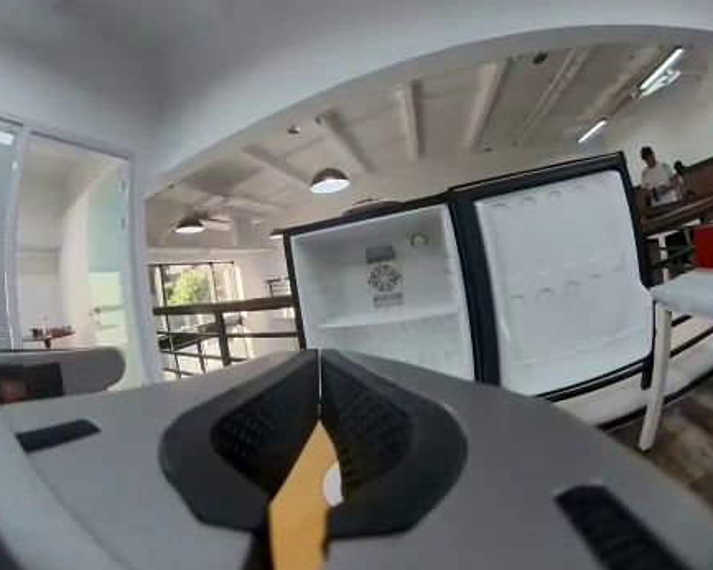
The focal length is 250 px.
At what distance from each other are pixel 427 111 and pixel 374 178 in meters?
1.958

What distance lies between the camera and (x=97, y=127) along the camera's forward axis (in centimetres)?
110.0

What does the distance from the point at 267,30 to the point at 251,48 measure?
0.639 ft

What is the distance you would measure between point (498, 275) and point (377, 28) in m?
1.582

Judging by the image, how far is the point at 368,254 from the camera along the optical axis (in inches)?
29.75

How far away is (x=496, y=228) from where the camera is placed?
438mm

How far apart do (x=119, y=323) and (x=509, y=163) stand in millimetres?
6717

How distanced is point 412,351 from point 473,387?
72.0 cm

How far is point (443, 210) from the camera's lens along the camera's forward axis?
0.504 meters

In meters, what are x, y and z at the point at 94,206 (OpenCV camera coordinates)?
(-2.551, -0.634, 1.572)

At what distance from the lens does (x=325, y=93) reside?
1.166 meters

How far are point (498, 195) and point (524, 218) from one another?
2.61 inches

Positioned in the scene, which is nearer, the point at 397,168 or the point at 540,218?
the point at 540,218

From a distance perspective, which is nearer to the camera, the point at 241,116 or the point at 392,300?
the point at 392,300

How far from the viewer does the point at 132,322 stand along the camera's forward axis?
154.2cm

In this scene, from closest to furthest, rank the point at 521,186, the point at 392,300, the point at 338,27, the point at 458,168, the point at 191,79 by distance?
the point at 521,186 → the point at 392,300 → the point at 338,27 → the point at 191,79 → the point at 458,168

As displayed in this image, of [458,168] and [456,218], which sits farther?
[458,168]

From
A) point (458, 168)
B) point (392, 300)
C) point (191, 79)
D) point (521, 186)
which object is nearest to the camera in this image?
point (521, 186)

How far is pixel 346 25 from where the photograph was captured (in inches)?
41.26

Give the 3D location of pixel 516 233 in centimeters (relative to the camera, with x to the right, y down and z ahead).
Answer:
(30.2, -8.5, 43.1)

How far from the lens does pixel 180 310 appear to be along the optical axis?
176.0 cm

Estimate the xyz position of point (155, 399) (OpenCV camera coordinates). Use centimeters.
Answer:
(-5.6, 3.6, 5.8)

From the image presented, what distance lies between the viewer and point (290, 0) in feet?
3.570
